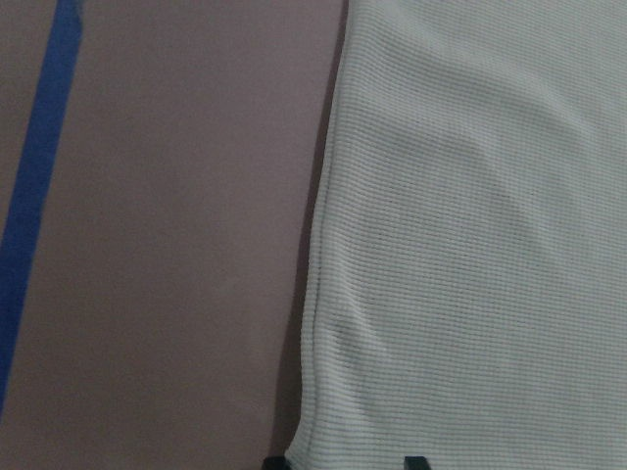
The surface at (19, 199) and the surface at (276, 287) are 3.7 inches apart.
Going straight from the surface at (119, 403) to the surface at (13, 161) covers 3.6 inches.
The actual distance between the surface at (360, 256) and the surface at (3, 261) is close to 5.0 inches.
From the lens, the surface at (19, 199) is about 6.2 inches away.
